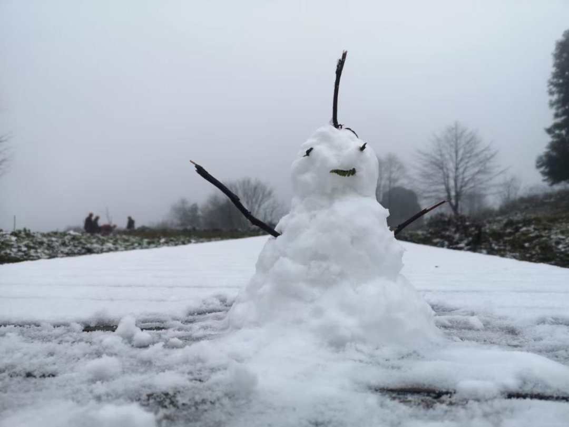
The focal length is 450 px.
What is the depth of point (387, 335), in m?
0.47
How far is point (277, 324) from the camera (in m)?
0.48
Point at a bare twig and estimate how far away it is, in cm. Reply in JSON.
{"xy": [235, 201], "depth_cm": 56.7}
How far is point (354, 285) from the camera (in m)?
0.50
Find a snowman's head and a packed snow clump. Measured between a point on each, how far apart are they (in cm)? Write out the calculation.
Snowman's head: at (334, 165), depth ≈ 54.9 cm
Packed snow clump: at (335, 256), depth ≈ 51.4 cm
Gap across the image ≈ 10.8 cm
Depth gap = 54.9 - 51.4 = 3.5 cm
Total distance = √(gap across the image² + depth gap²) = √(10.8² + 3.5²) = 11.4 cm
